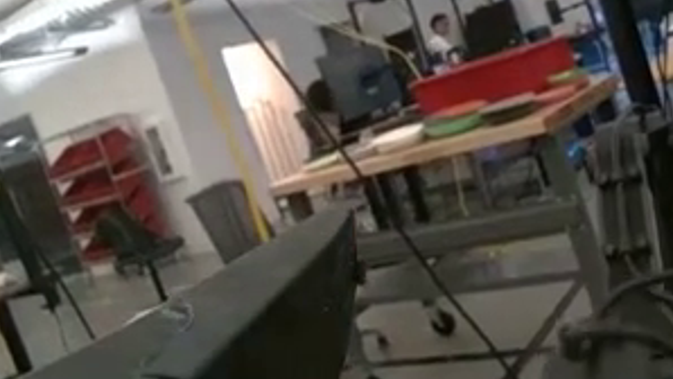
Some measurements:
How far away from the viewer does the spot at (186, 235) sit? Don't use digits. five hundred fifty centimetres
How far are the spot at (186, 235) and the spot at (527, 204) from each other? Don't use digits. three hundred thirty-one centimetres
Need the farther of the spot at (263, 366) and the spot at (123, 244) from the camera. the spot at (123, 244)
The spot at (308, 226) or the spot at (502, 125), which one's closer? the spot at (308, 226)
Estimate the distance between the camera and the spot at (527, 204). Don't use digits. two hundred sixty-nine centimetres
